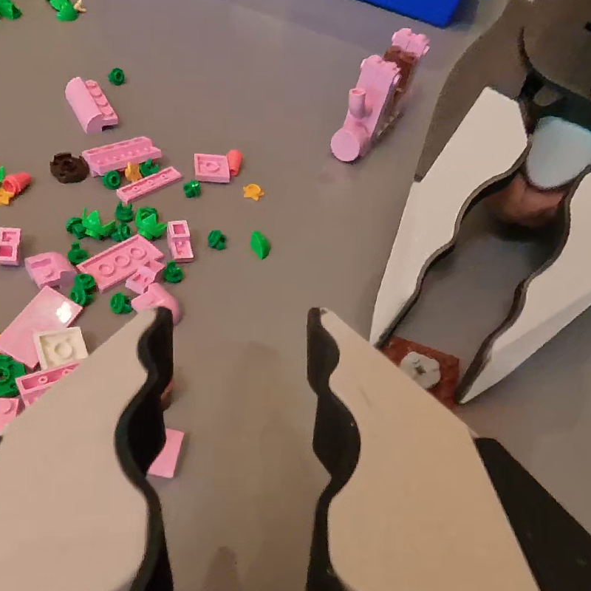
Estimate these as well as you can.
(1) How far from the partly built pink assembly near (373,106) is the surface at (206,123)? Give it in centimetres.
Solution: About 8 cm.
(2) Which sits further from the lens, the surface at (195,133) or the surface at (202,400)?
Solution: The surface at (195,133).
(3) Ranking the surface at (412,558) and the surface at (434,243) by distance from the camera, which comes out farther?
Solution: The surface at (434,243).
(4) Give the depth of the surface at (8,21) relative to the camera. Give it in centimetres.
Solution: About 34 cm.
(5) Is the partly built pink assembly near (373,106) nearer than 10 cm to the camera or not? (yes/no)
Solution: No.
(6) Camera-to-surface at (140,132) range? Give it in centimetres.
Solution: About 30 cm.
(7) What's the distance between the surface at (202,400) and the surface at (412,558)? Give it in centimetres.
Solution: About 14 cm.
